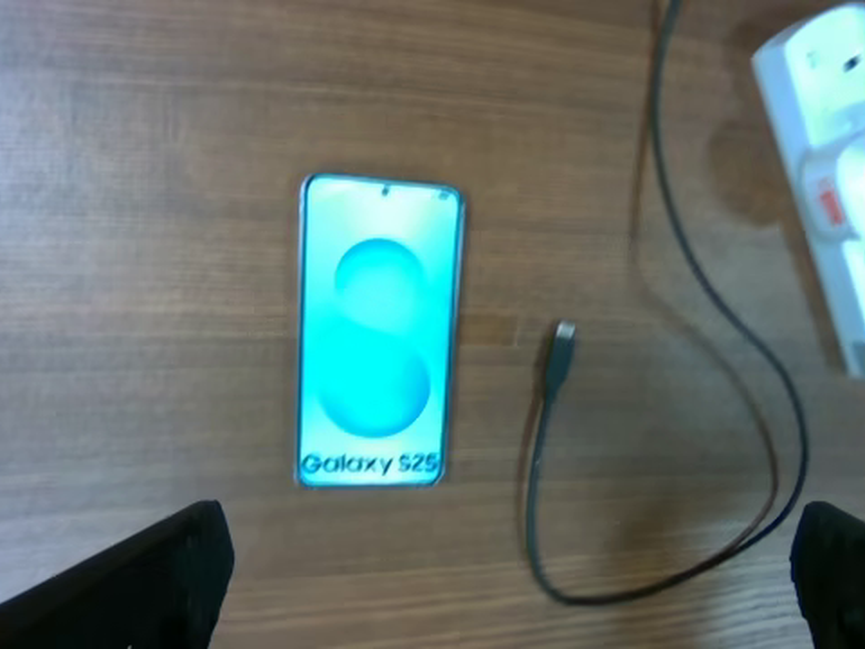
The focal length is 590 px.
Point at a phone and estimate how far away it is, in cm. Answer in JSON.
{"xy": [382, 226], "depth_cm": 26.3}
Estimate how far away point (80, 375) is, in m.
0.250
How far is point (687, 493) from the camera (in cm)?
34.4
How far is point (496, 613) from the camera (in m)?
0.326
